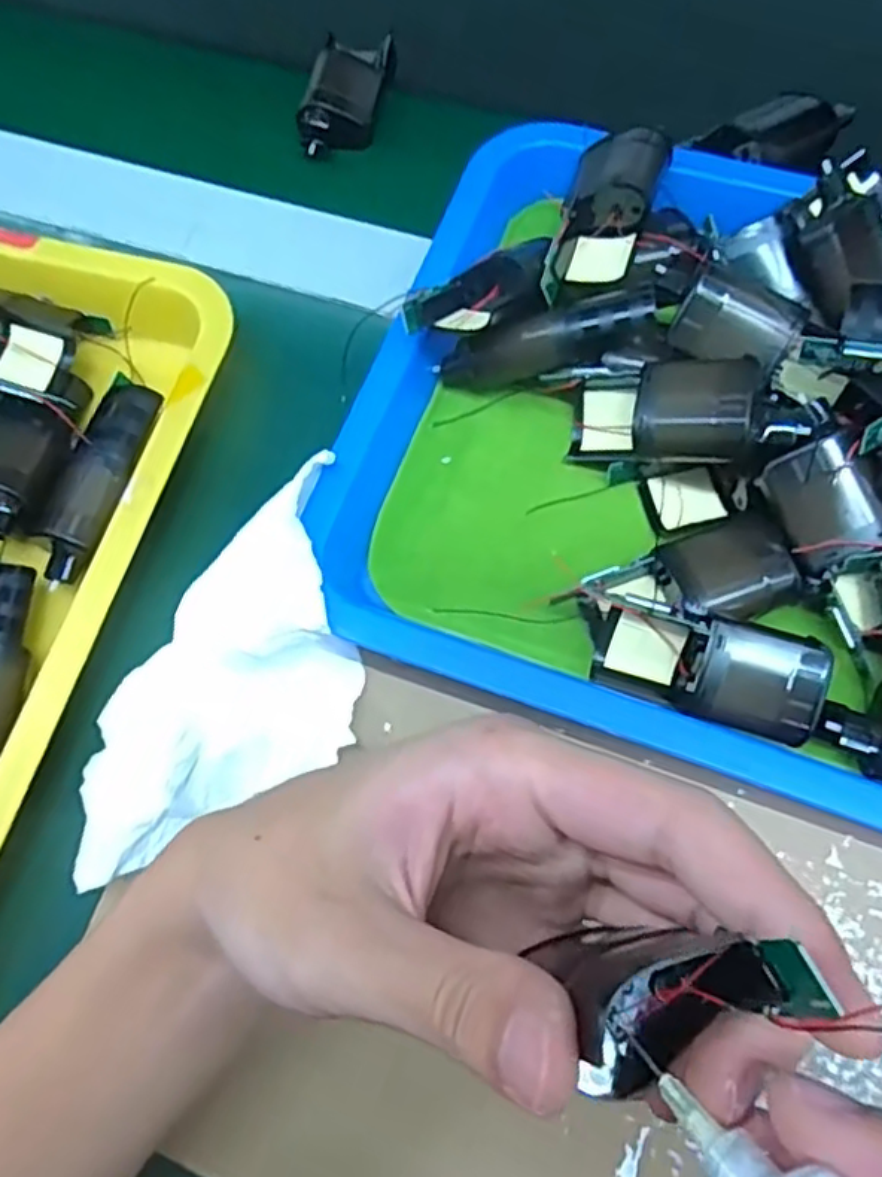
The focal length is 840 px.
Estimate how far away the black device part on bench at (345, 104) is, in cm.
45.2
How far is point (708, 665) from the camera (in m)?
0.281
